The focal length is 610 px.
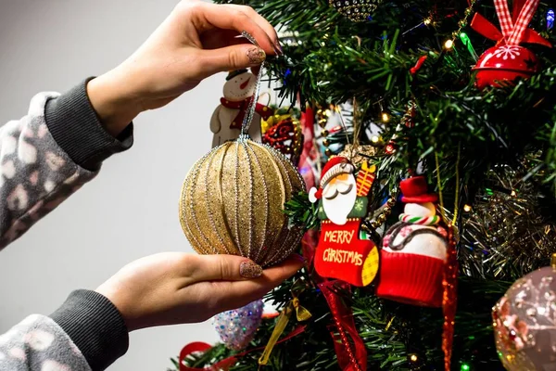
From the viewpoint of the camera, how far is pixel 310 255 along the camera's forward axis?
29.2 inches

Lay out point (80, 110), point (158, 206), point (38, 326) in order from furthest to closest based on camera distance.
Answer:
point (158, 206), point (80, 110), point (38, 326)

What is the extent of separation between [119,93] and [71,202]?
0.84m

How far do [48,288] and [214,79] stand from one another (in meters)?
0.69

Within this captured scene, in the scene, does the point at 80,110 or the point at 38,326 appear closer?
the point at 38,326

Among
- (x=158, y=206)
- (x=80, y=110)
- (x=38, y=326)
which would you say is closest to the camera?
(x=38, y=326)

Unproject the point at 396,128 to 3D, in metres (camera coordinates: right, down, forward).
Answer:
(0.10, -0.05, 0.51)

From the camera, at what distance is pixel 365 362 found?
61 cm

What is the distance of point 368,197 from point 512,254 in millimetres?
215

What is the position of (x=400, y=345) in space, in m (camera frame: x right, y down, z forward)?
(0.12, 0.16, 0.61)

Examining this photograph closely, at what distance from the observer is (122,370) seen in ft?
4.96

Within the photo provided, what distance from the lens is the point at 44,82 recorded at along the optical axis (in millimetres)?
1537

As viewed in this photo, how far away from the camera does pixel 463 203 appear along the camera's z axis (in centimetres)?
58

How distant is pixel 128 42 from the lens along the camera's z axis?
57.7 inches

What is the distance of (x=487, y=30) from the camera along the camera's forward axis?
507 mm

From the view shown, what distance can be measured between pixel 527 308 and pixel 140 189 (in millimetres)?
1191

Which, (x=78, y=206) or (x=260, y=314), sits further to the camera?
(x=78, y=206)

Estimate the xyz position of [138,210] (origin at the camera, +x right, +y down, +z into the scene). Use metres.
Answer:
(-0.34, 0.06, 1.48)

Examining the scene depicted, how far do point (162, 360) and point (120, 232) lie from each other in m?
0.33

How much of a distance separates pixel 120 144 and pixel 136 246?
0.71 m

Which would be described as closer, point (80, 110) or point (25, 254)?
point (80, 110)

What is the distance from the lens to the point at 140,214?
1475 mm

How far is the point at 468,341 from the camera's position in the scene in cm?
54
